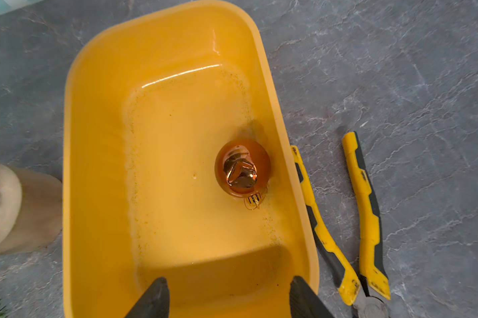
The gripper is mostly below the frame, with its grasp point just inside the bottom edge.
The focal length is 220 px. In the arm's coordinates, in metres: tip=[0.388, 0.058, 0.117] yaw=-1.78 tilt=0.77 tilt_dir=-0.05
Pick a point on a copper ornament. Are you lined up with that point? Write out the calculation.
Copper ornament: at (242, 167)
Going straight down, the gripper lands at: (255, 269)
Gap right in the image ≈ -0.006 m
Gap up in the image ≈ 0.072 m
Image right, in the arm's axes = (cos(yaw), sin(yaw)) = (cos(-1.78), sin(-1.78)) = (-0.208, -0.978)
Image up, in the arm's axes = (-sin(yaw), cos(yaw)) = (0.978, -0.208)
Move = gap right * image right + gap up * image up = -0.006 * (-0.208, -0.978) + 0.072 * (0.978, -0.208) = (0.072, -0.009) m
Target = tip + move = (0.388, 0.058) + (0.072, -0.009) = (0.460, 0.049) m
Length of the move = sqrt(0.072^2 + (-0.009)^2) = 0.073 m
Lined up (within 0.02 m)? 0.073 >= 0.02, so no
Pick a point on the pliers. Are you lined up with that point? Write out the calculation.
Pliers: at (362, 236)
Going straight down, the gripper lands at: (255, 269)
Gap right in the image ≈ 0.087 m
Gap up in the image ≈ 0.026 m
Image right, in the arm's axes = (cos(yaw), sin(yaw)) = (cos(-1.78), sin(-1.78)) = (-0.208, -0.978)
Image up, in the arm's axes = (-sin(yaw), cos(yaw)) = (0.978, -0.208)
Move = gap right * image right + gap up * image up = 0.087 * (-0.208, -0.978) + 0.026 * (0.978, -0.208) = (0.007, -0.090) m
Target = tip + move = (0.388, 0.058) + (0.007, -0.090) = (0.395, -0.032) m
Length of the move = sqrt(0.007^2 + (-0.090)^2) = 0.090 m
Lined up (within 0.02 m)? 0.090 >= 0.02, so no
